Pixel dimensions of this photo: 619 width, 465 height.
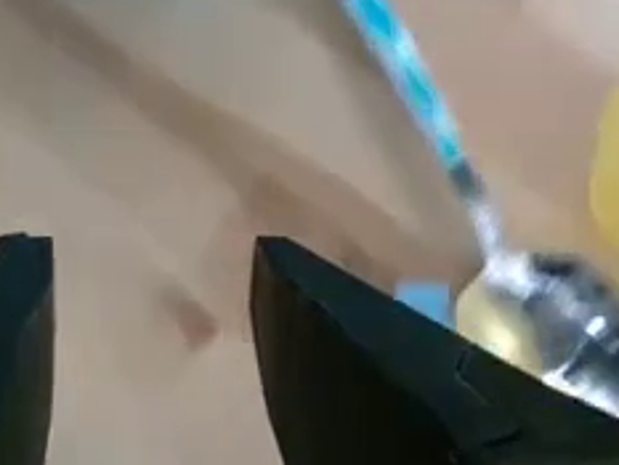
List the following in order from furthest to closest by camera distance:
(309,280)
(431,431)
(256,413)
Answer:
(256,413) → (309,280) → (431,431)

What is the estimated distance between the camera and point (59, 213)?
0.265 meters

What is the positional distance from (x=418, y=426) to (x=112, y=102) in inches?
8.84

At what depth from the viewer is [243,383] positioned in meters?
0.250

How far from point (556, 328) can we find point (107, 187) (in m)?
0.130

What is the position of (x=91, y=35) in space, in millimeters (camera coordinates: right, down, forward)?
(-73, -66, 282)

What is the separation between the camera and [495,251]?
0.843 feet

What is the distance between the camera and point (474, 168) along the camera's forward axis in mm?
266

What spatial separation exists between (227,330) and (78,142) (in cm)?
7.7

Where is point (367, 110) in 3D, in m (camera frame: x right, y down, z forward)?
(0.017, -0.037, 0.272)

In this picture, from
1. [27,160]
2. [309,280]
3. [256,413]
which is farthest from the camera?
[27,160]

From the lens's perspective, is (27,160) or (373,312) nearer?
(373,312)

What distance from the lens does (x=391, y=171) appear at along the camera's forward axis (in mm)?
267

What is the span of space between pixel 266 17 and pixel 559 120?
0.092 meters

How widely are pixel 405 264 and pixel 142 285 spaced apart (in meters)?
0.075

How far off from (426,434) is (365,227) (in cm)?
19.4

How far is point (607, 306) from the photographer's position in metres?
0.242

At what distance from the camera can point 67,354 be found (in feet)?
0.829

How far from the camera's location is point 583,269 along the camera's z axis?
0.250m

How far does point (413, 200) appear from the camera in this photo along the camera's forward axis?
0.869 feet

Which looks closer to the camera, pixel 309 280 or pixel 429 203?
pixel 309 280

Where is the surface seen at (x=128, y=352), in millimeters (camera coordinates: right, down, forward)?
(-53, 35, 253)
